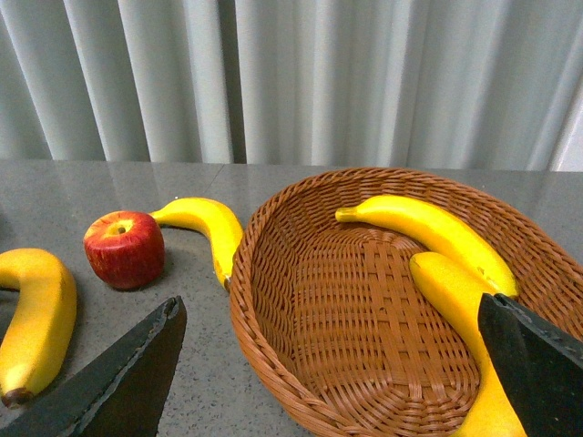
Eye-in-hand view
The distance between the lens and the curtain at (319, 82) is 57.4 centimeters.
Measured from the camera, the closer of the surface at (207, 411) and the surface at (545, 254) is the surface at (207, 411).
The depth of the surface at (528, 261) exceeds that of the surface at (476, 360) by 6.2 centimeters.
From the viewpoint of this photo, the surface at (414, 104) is 59.8 centimeters away.
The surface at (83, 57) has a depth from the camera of 56.8 centimeters.
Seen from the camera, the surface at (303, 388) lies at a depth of 18.4 centimeters.
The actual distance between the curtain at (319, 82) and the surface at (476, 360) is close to 46.4 centimeters.
